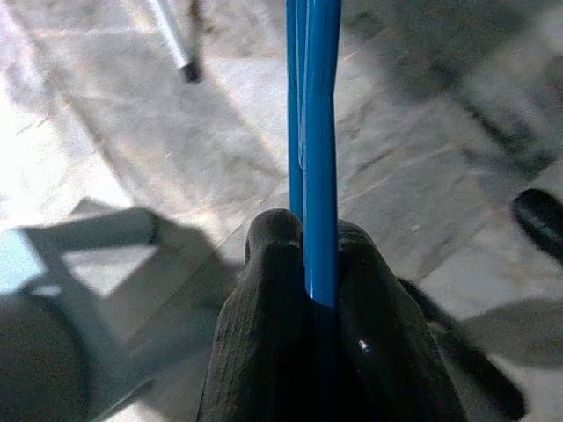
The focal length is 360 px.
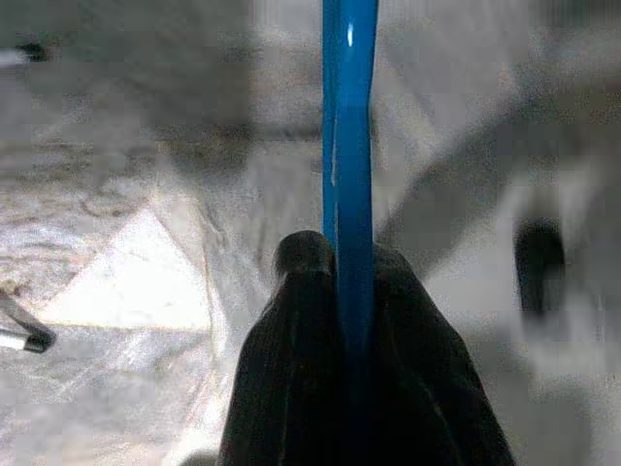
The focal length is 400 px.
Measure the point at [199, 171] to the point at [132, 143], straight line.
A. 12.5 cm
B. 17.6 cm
A.
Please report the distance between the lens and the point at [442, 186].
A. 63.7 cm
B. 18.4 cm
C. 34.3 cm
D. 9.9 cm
A.
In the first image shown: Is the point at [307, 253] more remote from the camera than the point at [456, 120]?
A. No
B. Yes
A.
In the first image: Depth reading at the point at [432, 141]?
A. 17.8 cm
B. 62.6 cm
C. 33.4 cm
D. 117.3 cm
B.
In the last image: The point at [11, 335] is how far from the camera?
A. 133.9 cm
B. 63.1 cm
B.
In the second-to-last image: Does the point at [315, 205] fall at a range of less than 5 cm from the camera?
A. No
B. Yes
A.
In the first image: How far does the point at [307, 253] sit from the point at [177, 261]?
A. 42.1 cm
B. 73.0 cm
B.
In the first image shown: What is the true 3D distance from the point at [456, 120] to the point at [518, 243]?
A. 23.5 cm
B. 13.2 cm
A.
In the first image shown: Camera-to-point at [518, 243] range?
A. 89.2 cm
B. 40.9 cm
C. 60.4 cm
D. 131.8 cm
C.
